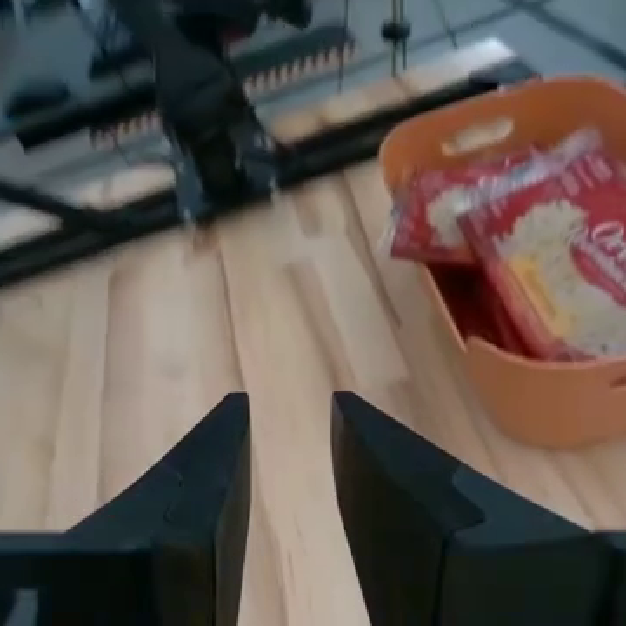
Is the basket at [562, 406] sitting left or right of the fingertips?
right
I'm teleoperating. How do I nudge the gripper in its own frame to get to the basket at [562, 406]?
Right 171 millimetres, down 104 millimetres, forward 186 millimetres.
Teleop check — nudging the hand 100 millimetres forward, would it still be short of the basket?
Yes.
